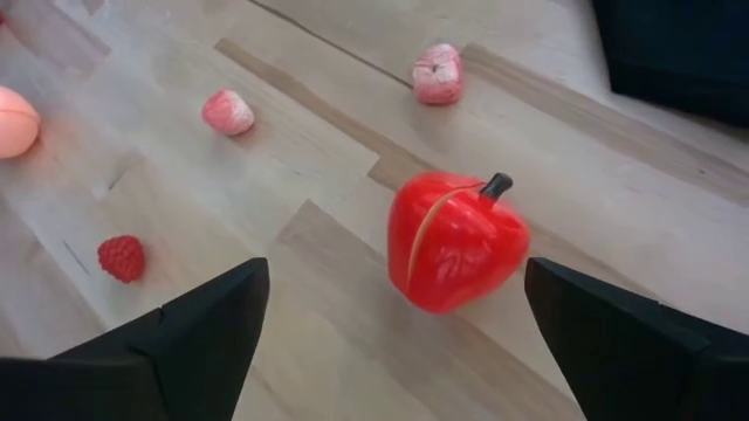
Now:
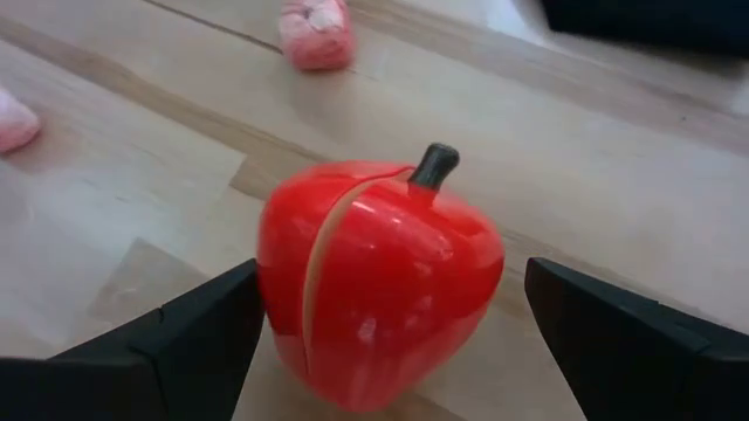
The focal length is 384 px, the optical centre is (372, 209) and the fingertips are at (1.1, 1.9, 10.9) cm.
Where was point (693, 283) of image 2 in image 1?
[674, 287]
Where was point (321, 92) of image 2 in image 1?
[435, 120]
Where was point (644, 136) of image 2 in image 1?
[666, 181]
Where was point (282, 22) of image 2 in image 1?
[415, 71]
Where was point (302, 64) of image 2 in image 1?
[425, 100]
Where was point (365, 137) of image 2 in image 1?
[461, 154]
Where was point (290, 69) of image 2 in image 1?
[417, 101]
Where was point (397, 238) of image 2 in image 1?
[468, 223]
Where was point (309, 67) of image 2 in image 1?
[430, 102]
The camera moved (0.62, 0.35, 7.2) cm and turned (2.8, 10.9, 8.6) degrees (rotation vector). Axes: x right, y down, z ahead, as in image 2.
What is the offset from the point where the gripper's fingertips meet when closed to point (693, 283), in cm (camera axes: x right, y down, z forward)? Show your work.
Match in image 1: (674, 287)
Lens distortion: small
Corrected for the turn = (674, 287) rotated by (-2.8, -10.9, -8.6) degrees = (580, 260)
Disparity in x = 580 - 693 = -113 px
Pixels from centre = 580 - 372 = 208 px
Depth = (focal length × move right - pixels from centre × move ahead) / disparity = (384 × 0.62 - 208 × 7.2) / (-113) = (238.08 - 1497.6) / (-113) = -1259.52 / (-113) = 11.1 cm
Right of the camera = (x - centre x) × depth / focal length = (693 - 372) × 11.1 / 384 = 9.3 cm
Down from the camera = (y - centre y) × depth / focal length = (283 - 209) × 11.1 / 384 = 2.1 cm
From the fingertips = (right, down, depth) - fingertips = (9.3, 2.1, 11.1) - (1.1, 1.9, 10.9) = (8.2, 0.2, 0.2) cm
Between the fingers? no
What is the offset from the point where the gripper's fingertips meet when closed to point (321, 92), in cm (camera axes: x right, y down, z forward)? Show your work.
Match in image 1: (435, 120)
Lens distortion: small
Corrected for the turn = (435, 120) rotated by (-2.8, -10.9, -8.6) degrees = (349, 138)
Disparity in y = 138 - 92 = 46 px
Pixels from centre = 138 - 209 = -71 px
Depth = (focal length × move down - pixels from centre × move ahead) / disparity = (384 × 0.35 - (-71) × 7.2) / 46 = (134.4 - (-511.2)) / 46 = 645.6 / 46 = 14.0 cm
Right of the camera = (x - centre x) × depth / focal length = (321 - 372) × 14.0 / 384 = -1.9 cm
Down from the camera = (y - centre y) × depth / focal length = (92 - 209) × 14.0 / 384 = -4.3 cm
From the fingertips = (right, down, depth) - fingertips = (-1.9, -4.3, 14.0) - (1.1, 1.9, 10.9) = (-3.0, -6.2, 3.1) cm
Between the fingers? no
